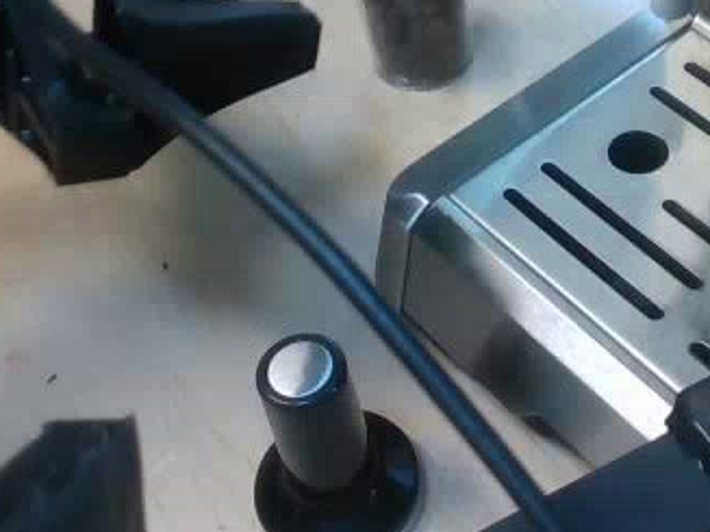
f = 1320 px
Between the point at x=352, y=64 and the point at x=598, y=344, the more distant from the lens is the point at x=352, y=64.
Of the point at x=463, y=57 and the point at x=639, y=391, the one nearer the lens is the point at x=639, y=391.
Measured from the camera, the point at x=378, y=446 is 15.7 inches away.
